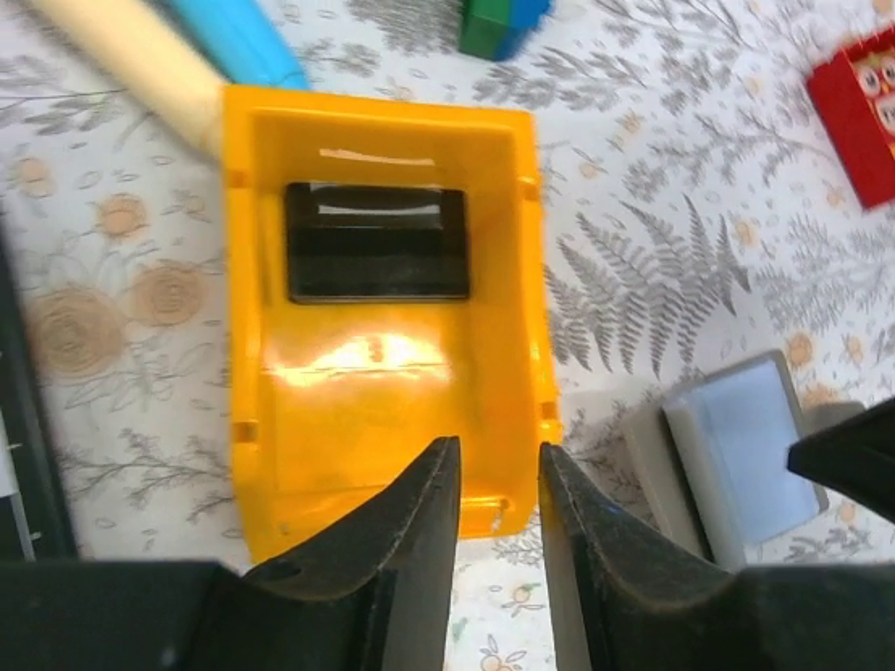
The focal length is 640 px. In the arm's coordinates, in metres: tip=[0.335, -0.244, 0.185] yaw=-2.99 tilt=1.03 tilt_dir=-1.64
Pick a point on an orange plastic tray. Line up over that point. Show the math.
Orange plastic tray: pixel (346, 387)
Where the gripper would land: (383, 455)
Gap right in the image ~ -0.019 m
Gap up in the image ~ 0.032 m
Image right, in the arm's axes = (cos(yaw), sin(yaw)) = (cos(-2.99), sin(-2.99)) = (-0.989, -0.151)
Image up, in the arm's axes = (-sin(yaw), cos(yaw)) = (0.151, -0.989)
Move = gap right * image right + gap up * image up = -0.019 * (-0.989, -0.151) + 0.032 * (0.151, -0.989) = (0.024, -0.029) m
Target = tip + move = (0.335, -0.244) + (0.024, -0.029) = (0.359, -0.273) m
Length of the move = sqrt(0.024**2 + (-0.029)**2) = 0.038 m
Lined up before moving (within 0.02 m)? 0.038 >= 0.02, so no
